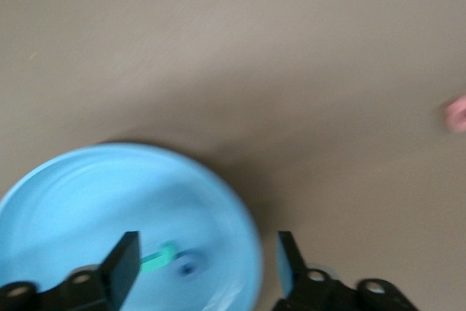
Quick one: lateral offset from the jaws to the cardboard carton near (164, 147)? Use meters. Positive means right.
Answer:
Not visible.
